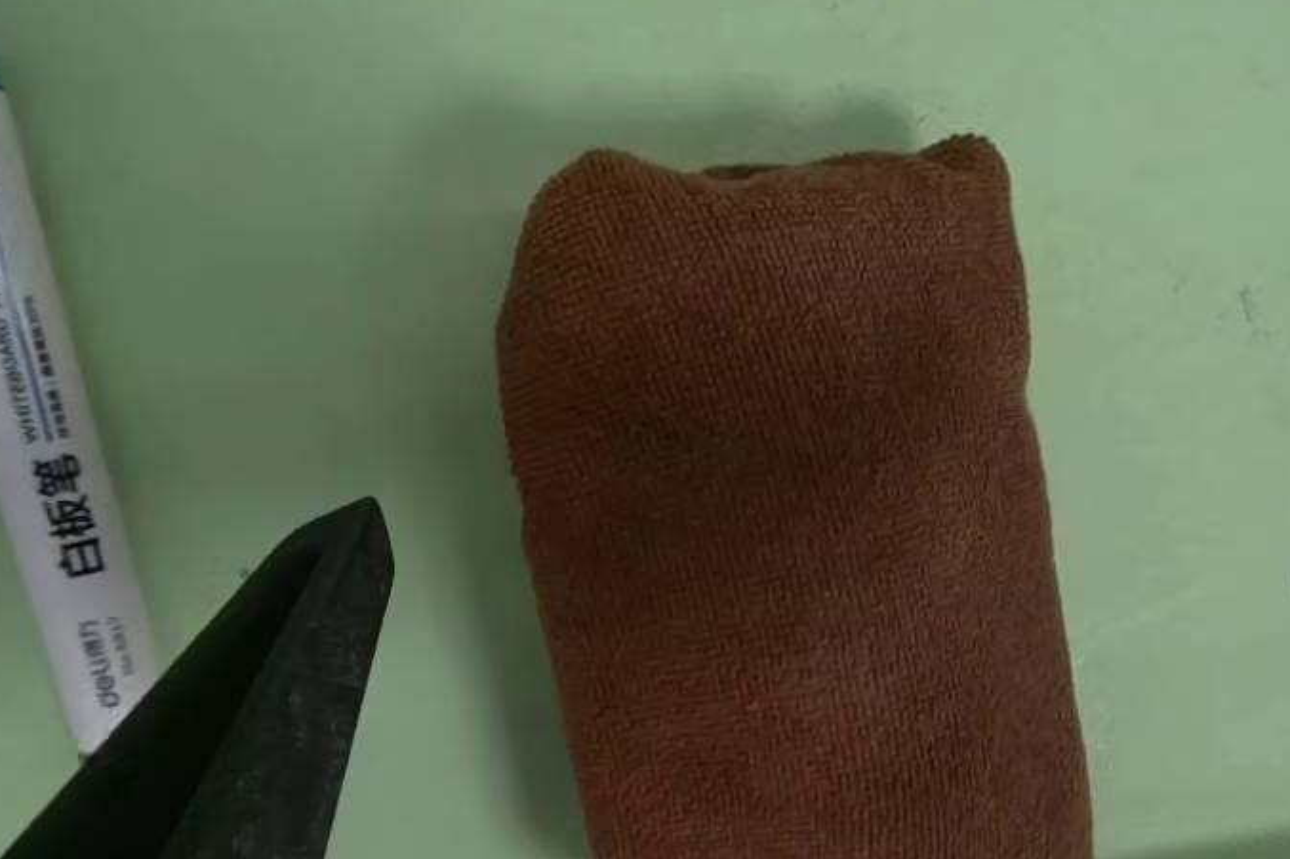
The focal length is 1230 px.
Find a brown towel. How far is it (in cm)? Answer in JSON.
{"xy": [761, 336], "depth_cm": 16.1}
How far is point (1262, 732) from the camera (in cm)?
24.7
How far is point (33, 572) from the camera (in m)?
0.186
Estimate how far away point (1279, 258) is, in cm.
22.7
